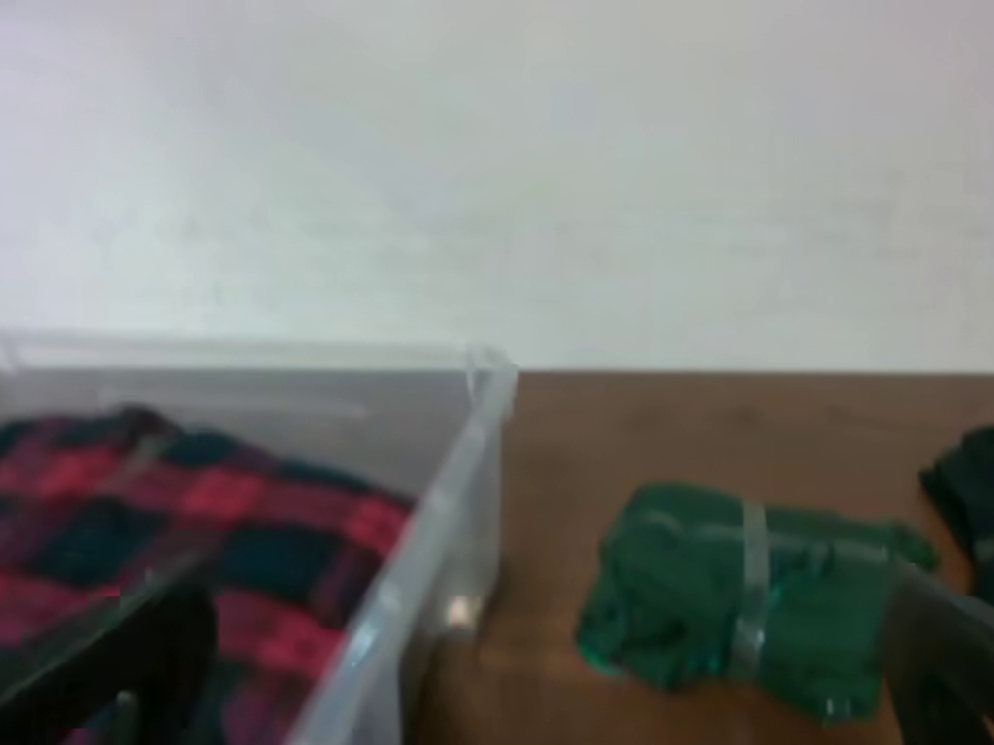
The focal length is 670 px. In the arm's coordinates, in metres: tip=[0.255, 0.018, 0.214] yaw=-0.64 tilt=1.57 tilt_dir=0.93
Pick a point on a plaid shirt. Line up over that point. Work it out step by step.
Plaid shirt: pixel (75, 516)
Spot straight below the gripper: below the picture
Gap right in the picture ≈ -0.230 m
Gap up in the picture ≈ 0.179 m
Picture right, in the arm's axes = (cos(yaw), sin(yaw)) = (cos(-0.64), sin(-0.64)) = (0.802, -0.597)
Picture up, in the arm's axes = (-sin(yaw), cos(yaw)) = (0.597, 0.802)
Move = gap right × picture right + gap up × picture up = -0.230 × (0.802, -0.597) + 0.179 × (0.597, 0.802) = (-0.078, 0.281) m
Goal = tip + move = (0.255, 0.018) + (-0.078, 0.281) = (0.177, 0.299) m
Distance to move = √((-0.078)² + 0.281²) = 0.292 m
Lined up to begin with (within 0.02 m)? 0.292 ≥ 0.02, so no
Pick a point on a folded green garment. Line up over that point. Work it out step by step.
Folded green garment: pixel (758, 590)
Spot straight below the gripper: below the picture
Gap right in the picture ≈ 0.086 m
Gap up in the picture ≈ 0.180 m
Picture right, in the arm's axes = (cos(yaw), sin(yaw)) = (cos(-0.64), sin(-0.64)) = (0.802, -0.597)
Picture up, in the arm's axes = (-sin(yaw), cos(yaw)) = (0.597, 0.802)
Move = gap right × picture right + gap up × picture up = 0.086 × (0.802, -0.597) + 0.180 × (0.597, 0.802) = (0.176, 0.093) m
Goal = tip + move = (0.255, 0.018) + (0.176, 0.093) = (0.431, 0.111) m
Distance to move = √(0.176² + 0.093²) = 0.199 m
Lined up to begin with (within 0.02 m)? 0.199 ≥ 0.02, so no
